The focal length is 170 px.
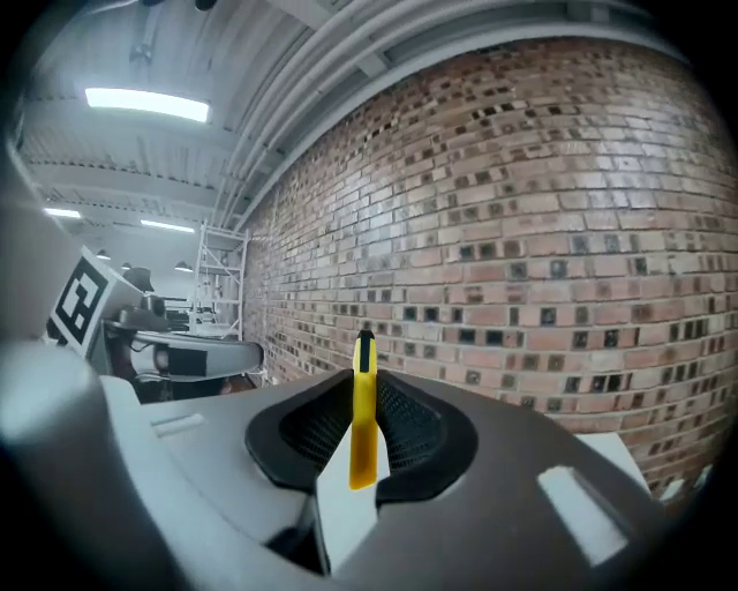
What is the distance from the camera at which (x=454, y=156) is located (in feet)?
1.607

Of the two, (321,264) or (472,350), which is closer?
(472,350)

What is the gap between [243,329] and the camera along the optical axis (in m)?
1.999

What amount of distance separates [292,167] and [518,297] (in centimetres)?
191.8

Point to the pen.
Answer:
(363,405)

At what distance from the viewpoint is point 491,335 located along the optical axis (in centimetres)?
41.2

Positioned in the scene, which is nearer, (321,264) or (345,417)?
(345,417)

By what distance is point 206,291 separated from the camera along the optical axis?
1776mm

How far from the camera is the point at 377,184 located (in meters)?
0.706

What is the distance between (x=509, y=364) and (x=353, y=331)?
575mm

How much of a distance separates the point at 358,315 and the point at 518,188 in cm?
72.2

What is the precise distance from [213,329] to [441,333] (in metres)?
2.824

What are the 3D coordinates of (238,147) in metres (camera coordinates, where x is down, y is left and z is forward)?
(-1.463, 1.345, 1.248)

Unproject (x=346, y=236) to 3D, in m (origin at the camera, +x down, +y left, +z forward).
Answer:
(-0.249, 0.101, 0.808)

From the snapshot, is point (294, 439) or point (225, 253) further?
point (225, 253)

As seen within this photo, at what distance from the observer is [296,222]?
3.828 feet

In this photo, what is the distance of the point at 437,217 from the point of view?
1.747ft

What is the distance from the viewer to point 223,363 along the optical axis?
0.346ft
